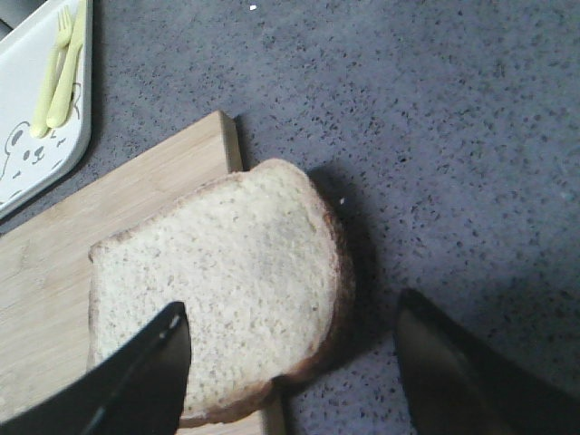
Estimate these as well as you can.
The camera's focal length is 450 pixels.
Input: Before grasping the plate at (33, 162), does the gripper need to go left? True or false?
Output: True
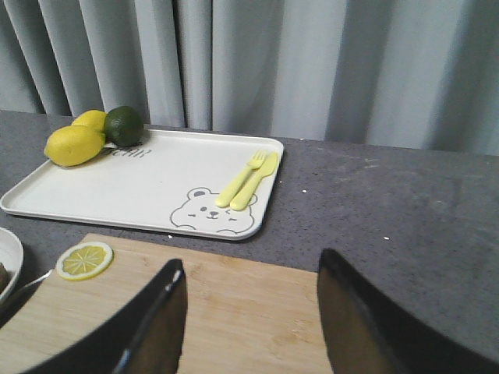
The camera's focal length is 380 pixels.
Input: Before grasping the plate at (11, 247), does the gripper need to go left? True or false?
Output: True
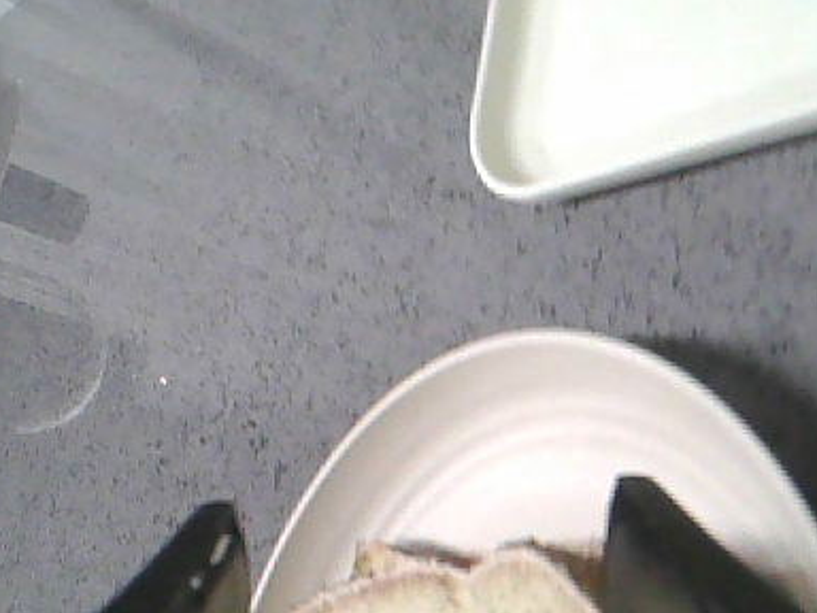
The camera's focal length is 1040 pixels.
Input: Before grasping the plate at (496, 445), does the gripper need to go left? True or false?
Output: False
